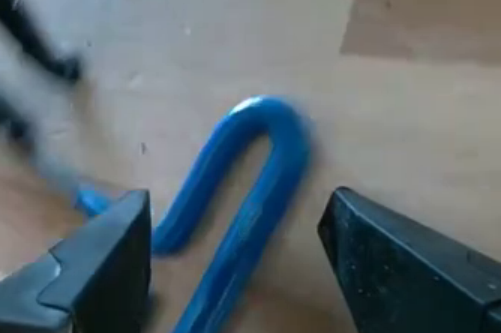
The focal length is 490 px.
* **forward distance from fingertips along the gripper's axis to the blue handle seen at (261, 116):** 32 millimetres
